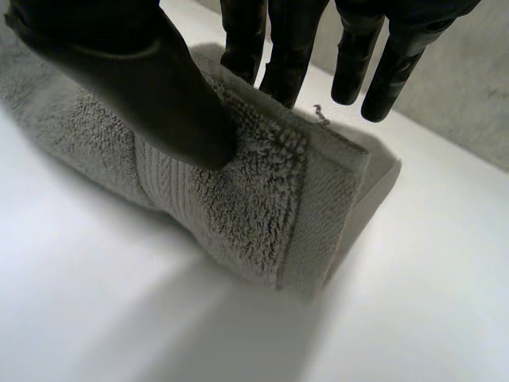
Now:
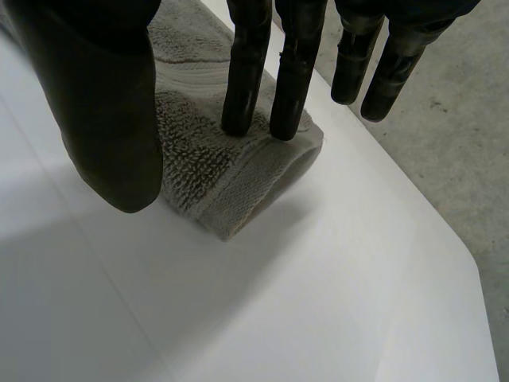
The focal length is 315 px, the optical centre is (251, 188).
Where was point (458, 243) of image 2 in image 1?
out of view
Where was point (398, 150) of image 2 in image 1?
[469, 140]
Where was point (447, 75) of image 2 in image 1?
[495, 65]
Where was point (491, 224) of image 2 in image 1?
out of view
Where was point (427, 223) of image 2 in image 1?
out of view
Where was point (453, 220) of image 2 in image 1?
out of view
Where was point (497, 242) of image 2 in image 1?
out of view
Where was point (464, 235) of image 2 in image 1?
out of view
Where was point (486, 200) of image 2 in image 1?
out of view
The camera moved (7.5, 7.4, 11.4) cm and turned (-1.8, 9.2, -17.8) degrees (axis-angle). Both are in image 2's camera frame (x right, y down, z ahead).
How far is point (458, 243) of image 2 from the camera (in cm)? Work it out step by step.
Match in image 1: out of view, so can't triangulate
Estimated depth ≈ 49.8 cm
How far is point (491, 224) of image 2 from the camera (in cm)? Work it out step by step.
Match in image 1: out of view, so can't triangulate
Estimated depth ≈ 50.3 cm
